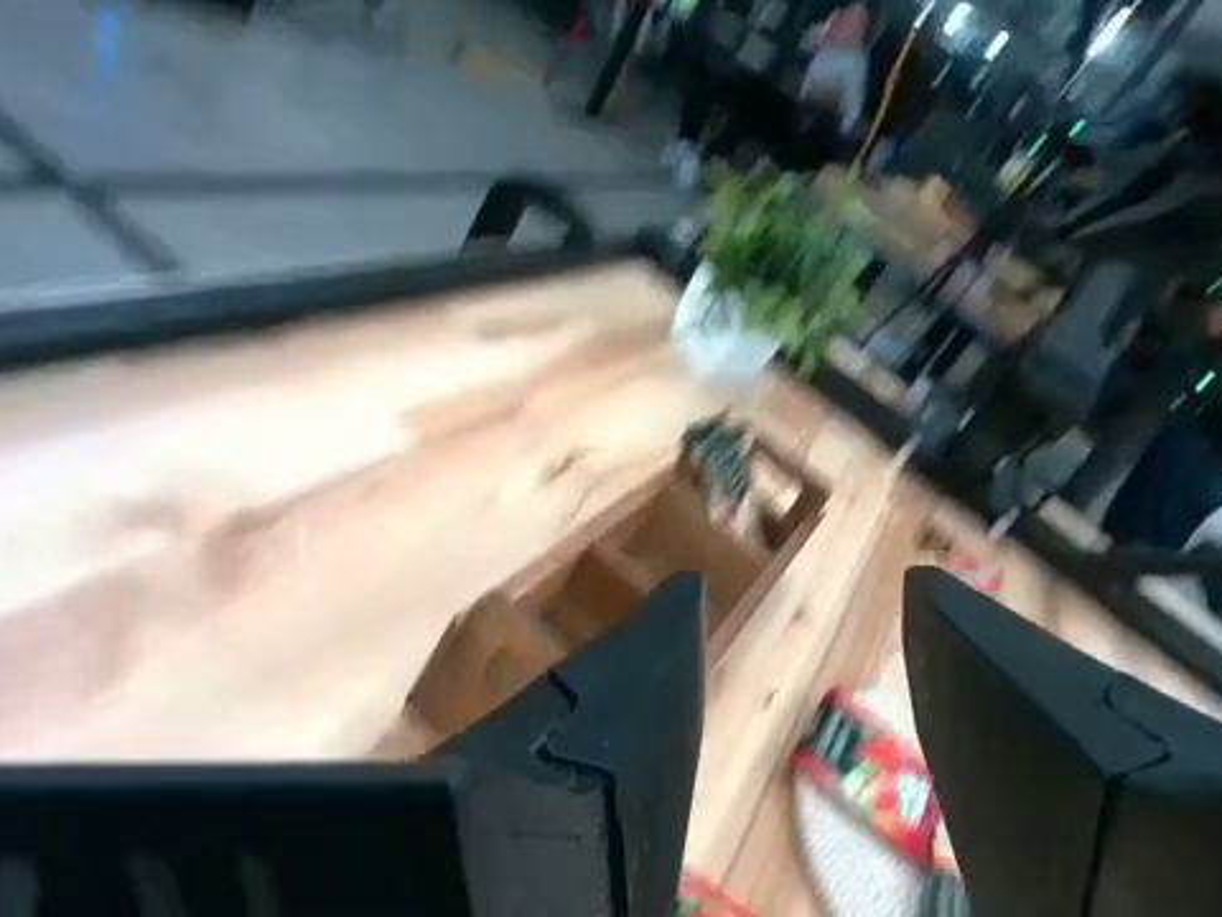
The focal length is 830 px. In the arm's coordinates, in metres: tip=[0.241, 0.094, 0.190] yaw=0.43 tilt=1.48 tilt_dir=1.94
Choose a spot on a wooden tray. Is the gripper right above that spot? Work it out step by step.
Wooden tray: pixel (568, 599)
Where the gripper would land: below the picture
Gap right in the picture ≈ 0.004 m
Gap up in the picture ≈ 0.204 m
Picture right, in the arm's axes = (cos(yaw), sin(yaw)) = (cos(0.43), sin(0.43)) = (0.909, 0.417)
Picture up, in the arm's axes = (-sin(yaw), cos(yaw)) = (-0.417, 0.909)
Move = gap right × picture right + gap up × picture up = 0.004 × (0.909, 0.417) + 0.204 × (-0.417, 0.909) = (-0.081, 0.187) m
New position = tip + move = (0.241, 0.094) + (-0.081, 0.187) = (0.160, 0.281) m
Distance to move = √((-0.081)² + 0.187²) = 0.204 m
Lined up (within 0.02 m)? 0.204 ≥ 0.02, so no
